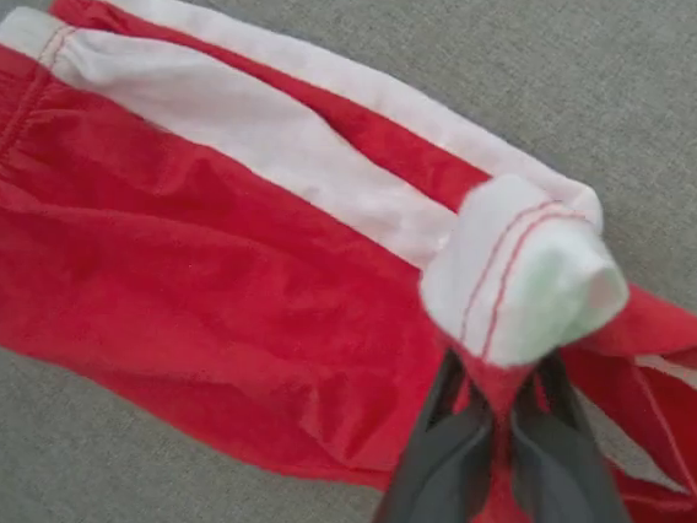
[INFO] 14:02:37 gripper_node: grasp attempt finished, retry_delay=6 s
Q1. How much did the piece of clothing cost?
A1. Can't tell from the photo.

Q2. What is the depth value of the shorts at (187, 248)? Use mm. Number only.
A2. 218

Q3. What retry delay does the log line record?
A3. The log line records a retry delay of 6 s.

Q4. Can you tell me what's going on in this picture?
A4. A dark gripper is pinching and lifting part of a red piece of clothing with white stripes that lies on a plain grey surface.

